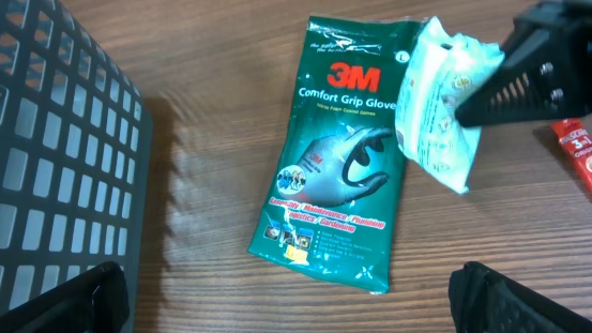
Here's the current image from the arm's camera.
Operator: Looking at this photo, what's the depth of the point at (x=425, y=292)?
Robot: 329 mm
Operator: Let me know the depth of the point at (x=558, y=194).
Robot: 332 mm
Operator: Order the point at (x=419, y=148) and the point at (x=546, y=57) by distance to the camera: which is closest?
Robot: The point at (x=546, y=57)
